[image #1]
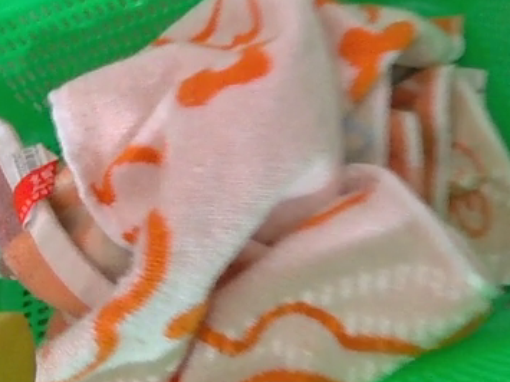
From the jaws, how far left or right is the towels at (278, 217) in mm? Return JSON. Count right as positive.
{"right_mm": -14}

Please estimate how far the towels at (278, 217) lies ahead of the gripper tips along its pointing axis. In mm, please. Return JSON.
{"result_mm": 112}

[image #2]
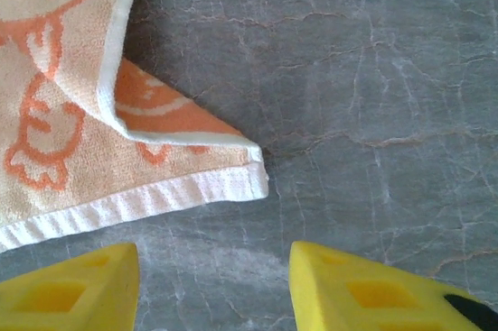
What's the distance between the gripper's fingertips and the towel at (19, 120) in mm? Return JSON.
{"result_mm": 124}

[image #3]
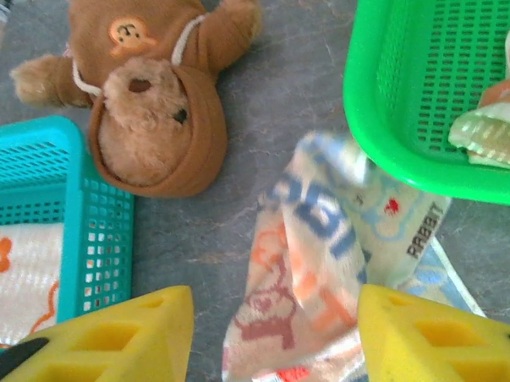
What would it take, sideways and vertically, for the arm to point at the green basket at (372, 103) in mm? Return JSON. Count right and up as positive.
{"right_mm": 58, "up_mm": 26}

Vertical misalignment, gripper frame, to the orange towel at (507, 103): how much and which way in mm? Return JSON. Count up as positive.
{"up_mm": 22}

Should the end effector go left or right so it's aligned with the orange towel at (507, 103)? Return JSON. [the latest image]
{"result": "right"}

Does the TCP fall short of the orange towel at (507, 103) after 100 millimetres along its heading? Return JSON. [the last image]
{"result": true}

